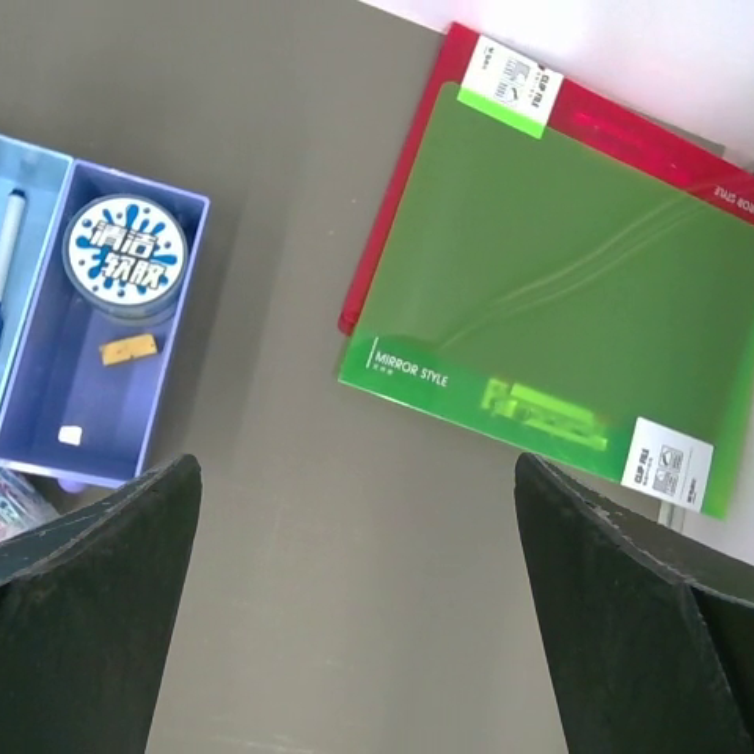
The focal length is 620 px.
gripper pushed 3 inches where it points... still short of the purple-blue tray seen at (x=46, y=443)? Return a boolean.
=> true
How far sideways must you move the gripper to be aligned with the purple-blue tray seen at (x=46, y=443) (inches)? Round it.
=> That's 8 inches to the left.
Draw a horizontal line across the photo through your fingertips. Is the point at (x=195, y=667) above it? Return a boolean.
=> False.
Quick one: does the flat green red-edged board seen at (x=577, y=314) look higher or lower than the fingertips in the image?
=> In the image, the flat green red-edged board seen at (x=577, y=314) appears higher than the fingertips.
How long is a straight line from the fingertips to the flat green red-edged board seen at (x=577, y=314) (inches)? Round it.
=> Looks like 14 inches.
